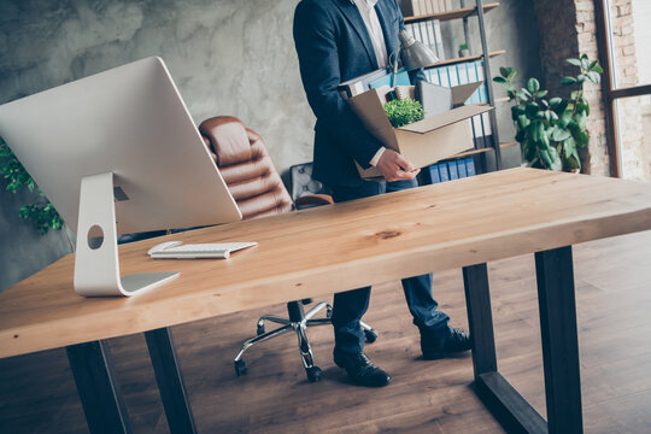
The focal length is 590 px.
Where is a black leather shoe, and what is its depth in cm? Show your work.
Position in the image: (362, 369)
Opposite edges: (334, 353), (387, 383)
Apparent span = sqrt((387 - 334)^2 + (383 - 353)^2) = 61 px
Real span ≈ 23.3 cm
Distance from the camera = focal length * real span / apparent span = 590 * 23.3 / 61 = 225.4 cm
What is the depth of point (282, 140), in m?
4.782
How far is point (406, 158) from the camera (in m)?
1.644
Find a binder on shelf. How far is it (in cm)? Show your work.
Position in the image: (439, 39)
Opposite edges: (435, 19), (441, 59)
Apparent span = sqrt((441 - 435)^2 + (59 - 19)^2) = 40 px
Real span ≈ 29.0 cm
Distance from the camera = focal length * real span / apparent span = 590 * 29.0 / 40 = 427.8 cm
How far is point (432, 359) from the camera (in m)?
2.358
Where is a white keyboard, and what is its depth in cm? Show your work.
Position in the image: (195, 250)
Opposite edges: (147, 252), (257, 244)
Apparent span = sqrt((257 - 147)^2 + (252 - 244)^2) = 110 px
Real span ≈ 28.9 cm
Distance from the camera = focal length * real span / apparent span = 590 * 28.9 / 110 = 155.0 cm
